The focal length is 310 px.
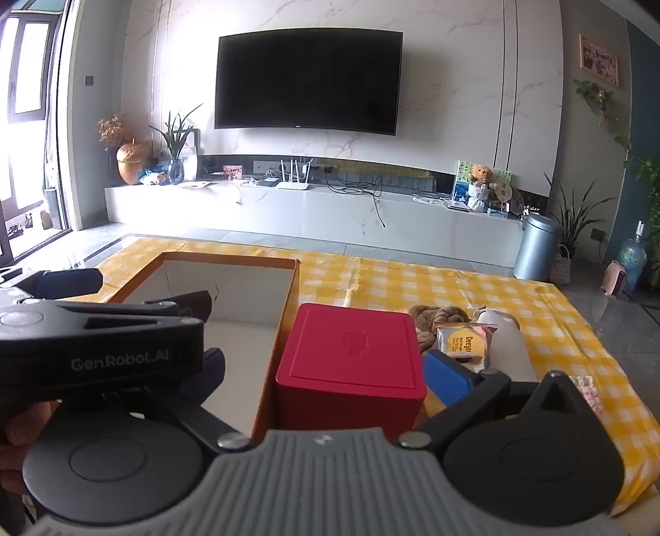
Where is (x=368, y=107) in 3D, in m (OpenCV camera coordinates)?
(0.246, -0.990, 1.601)

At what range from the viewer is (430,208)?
1.683 metres

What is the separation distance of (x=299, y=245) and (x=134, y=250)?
113.7cm

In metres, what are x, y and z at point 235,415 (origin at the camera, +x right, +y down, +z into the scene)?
(-0.107, 0.162, 0.327)

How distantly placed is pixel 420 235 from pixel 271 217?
906 millimetres

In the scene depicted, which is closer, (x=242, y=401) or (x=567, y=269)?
(x=242, y=401)

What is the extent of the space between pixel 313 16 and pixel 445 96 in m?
0.985

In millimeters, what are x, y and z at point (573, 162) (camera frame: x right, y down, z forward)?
(1704, -794, 1520)

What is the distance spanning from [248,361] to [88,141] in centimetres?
258.6

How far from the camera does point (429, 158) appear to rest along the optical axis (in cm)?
177.3

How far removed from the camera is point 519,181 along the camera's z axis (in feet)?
5.555

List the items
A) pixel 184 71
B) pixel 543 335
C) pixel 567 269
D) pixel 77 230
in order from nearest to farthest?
1. pixel 543 335
2. pixel 567 269
3. pixel 184 71
4. pixel 77 230

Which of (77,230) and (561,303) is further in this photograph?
(77,230)

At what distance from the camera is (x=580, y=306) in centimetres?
134.0

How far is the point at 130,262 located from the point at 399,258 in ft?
4.616

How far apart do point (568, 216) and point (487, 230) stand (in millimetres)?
645

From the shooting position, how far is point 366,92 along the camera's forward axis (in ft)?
5.118

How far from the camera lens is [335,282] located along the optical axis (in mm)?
629

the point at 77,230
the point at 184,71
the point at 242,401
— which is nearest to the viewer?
the point at 242,401

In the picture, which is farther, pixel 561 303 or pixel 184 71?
pixel 184 71

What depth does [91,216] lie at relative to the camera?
6.650 feet

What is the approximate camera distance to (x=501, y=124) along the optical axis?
155.3cm

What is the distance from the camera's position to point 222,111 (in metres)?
1.745
